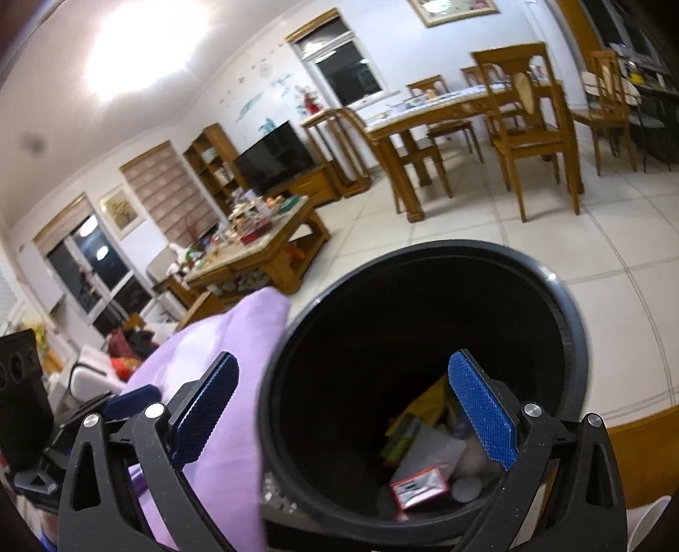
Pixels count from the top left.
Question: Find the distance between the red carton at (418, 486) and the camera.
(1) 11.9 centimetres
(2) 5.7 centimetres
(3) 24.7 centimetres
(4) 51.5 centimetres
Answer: (3)

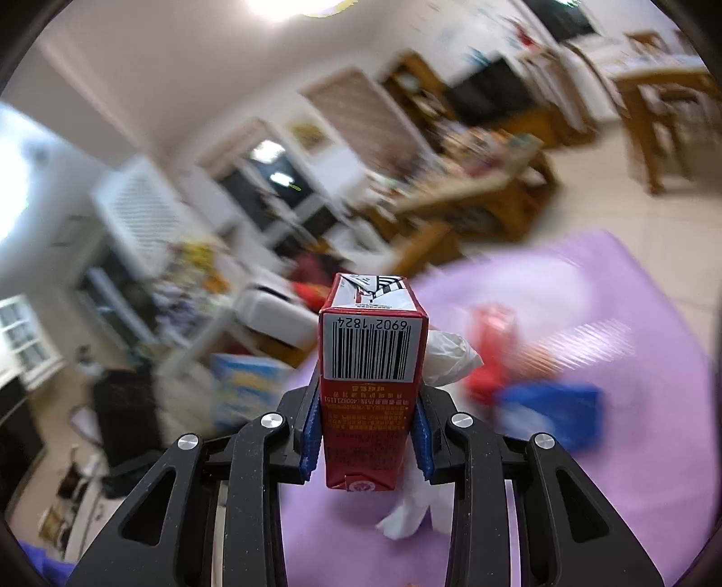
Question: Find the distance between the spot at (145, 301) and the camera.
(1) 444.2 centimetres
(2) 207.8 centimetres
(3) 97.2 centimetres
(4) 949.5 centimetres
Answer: (2)

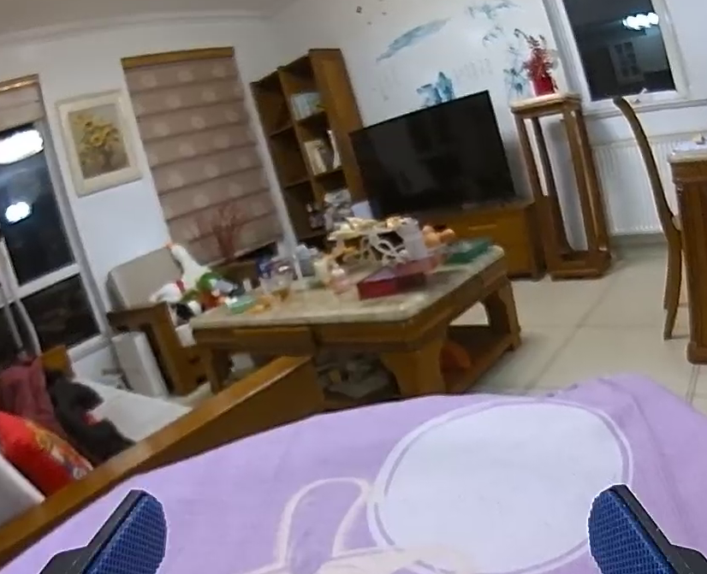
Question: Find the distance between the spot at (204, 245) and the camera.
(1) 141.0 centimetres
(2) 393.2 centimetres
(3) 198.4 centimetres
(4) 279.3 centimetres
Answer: (2)

